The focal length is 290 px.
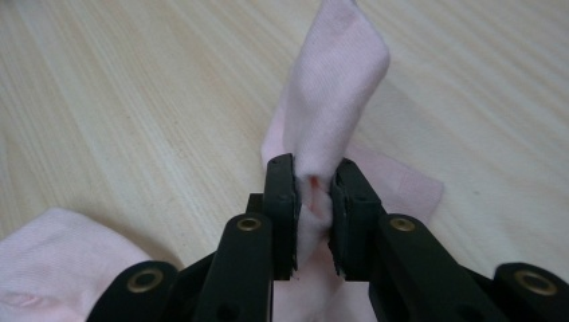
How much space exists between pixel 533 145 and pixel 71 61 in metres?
0.241

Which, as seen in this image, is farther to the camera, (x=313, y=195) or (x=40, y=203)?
(x=40, y=203)

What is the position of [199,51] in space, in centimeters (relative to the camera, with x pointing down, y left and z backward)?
(-5.9, 4.6, -15.9)

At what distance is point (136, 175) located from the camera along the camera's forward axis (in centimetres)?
14.6

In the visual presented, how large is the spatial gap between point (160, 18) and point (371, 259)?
17.1 cm

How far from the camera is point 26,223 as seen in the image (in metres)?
0.149

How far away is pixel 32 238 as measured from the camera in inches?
5.36

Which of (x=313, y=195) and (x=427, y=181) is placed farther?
(x=427, y=181)

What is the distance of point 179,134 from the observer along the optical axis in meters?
0.148

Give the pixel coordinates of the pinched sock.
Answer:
[336,81]

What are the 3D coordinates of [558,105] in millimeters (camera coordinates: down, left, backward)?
(-24, -117, -124)

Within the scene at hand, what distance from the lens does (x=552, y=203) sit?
0.115m

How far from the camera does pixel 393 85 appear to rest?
0.450 ft

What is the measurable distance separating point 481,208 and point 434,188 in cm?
2.0

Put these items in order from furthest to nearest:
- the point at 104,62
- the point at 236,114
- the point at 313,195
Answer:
the point at 104,62 > the point at 236,114 > the point at 313,195

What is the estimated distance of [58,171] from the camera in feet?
0.503

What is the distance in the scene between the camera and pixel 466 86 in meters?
0.132
